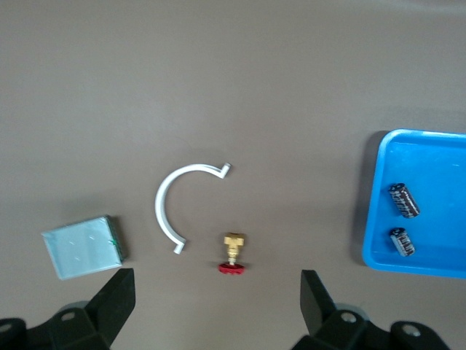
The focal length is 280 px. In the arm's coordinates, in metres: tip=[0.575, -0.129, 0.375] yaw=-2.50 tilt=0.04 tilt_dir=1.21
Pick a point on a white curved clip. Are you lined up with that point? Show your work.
White curved clip: at (161, 215)
Going straight down, the gripper lands at: (237, 188)
Gap right in the picture ~ -0.145 m
Gap up in the picture ~ -0.048 m
Picture right, in the arm's axes = (cos(yaw), sin(yaw)) = (cos(-2.50), sin(-2.50)) = (-0.801, -0.598)
Picture up, in the arm's axes = (-sin(yaw), cos(yaw)) = (0.598, -0.801)
Move = gap right * picture right + gap up * picture up = -0.145 * (-0.801, -0.598) + (-0.048) * (0.598, -0.801) = (0.087, 0.125) m
New position = tip + move = (0.575, -0.129) + (0.087, 0.125) = (0.662, -0.004) m
Length of the move = sqrt(0.087**2 + 0.125**2) = 0.152 m
Lined up (within 0.02 m)? 0.152 >= 0.02, so no
